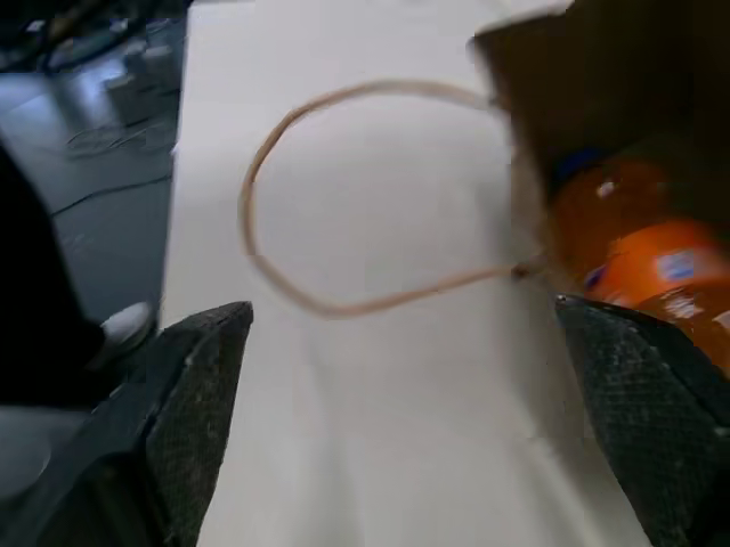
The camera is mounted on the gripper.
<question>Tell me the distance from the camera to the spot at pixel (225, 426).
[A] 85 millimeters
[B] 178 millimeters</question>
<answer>[A]</answer>
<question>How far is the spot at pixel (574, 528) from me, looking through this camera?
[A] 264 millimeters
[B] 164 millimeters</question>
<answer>[B]</answer>
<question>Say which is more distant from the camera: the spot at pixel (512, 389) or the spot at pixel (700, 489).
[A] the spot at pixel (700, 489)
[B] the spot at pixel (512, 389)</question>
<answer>[B]</answer>
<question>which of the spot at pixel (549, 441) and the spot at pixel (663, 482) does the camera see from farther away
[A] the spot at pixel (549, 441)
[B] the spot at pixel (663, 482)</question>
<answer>[A]</answer>
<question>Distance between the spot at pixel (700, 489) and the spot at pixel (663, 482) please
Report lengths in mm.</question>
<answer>7 millimeters</answer>
